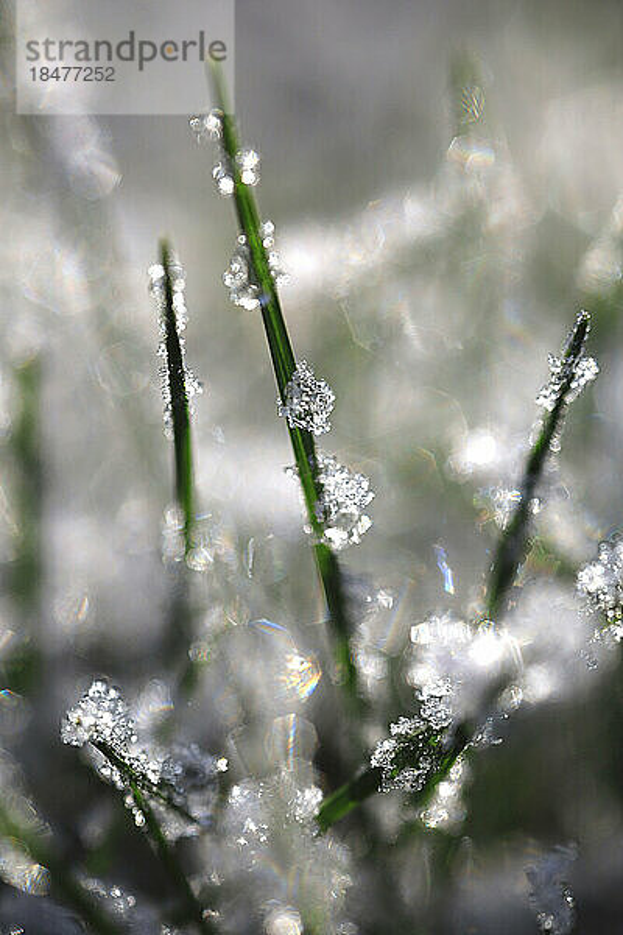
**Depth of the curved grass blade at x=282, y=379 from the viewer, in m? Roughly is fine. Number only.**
0.09

